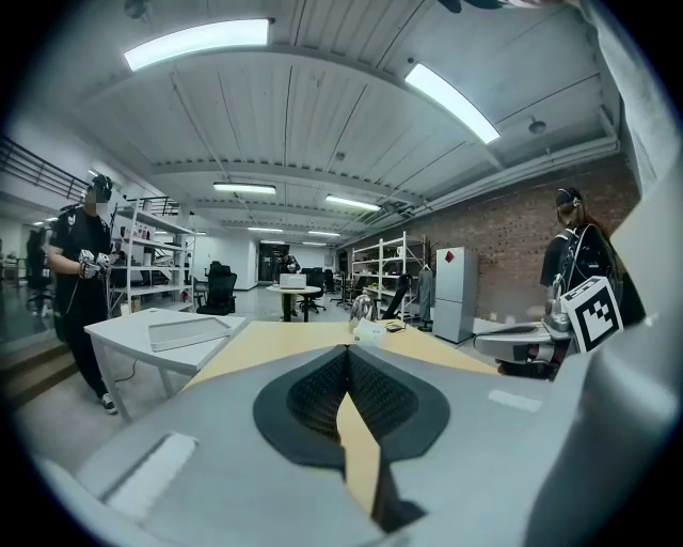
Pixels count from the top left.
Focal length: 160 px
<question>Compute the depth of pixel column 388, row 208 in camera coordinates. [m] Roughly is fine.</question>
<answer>About 3.84 meters.</answer>
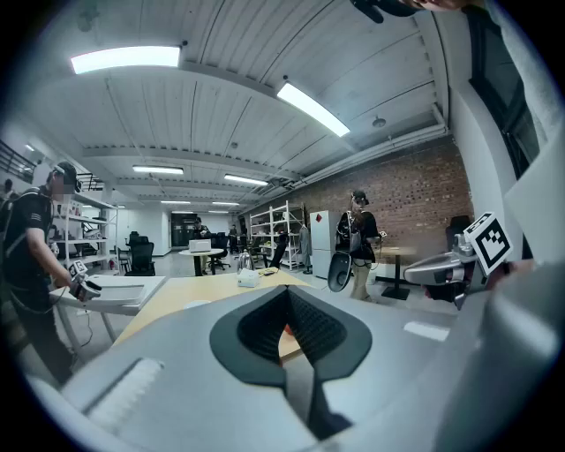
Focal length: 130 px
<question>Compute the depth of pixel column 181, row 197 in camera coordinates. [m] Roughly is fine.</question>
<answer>About 4.69 meters.</answer>
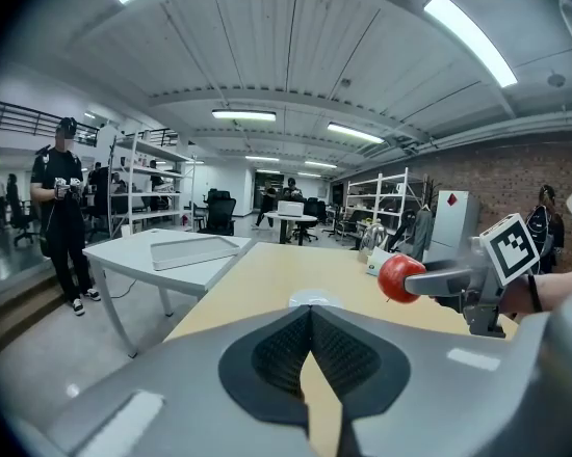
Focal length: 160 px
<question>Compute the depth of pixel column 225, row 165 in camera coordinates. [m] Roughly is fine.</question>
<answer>About 5.48 meters.</answer>
